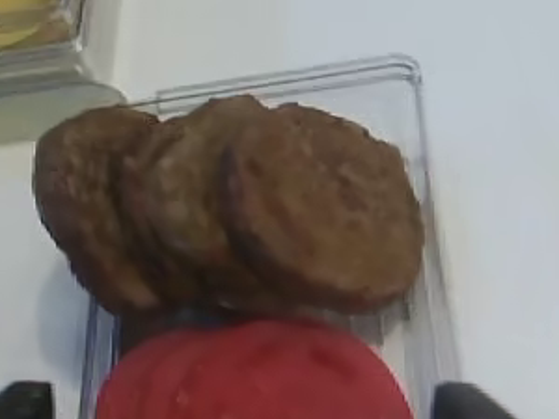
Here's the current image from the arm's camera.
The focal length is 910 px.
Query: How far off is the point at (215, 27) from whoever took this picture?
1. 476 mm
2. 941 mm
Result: 1.
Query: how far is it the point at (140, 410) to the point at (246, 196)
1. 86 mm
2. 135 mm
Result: 1.
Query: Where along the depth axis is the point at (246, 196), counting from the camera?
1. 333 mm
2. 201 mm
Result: 1.
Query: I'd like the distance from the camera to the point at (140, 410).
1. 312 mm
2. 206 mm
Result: 1.
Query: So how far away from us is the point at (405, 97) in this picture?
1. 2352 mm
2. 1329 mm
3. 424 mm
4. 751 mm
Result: 3.
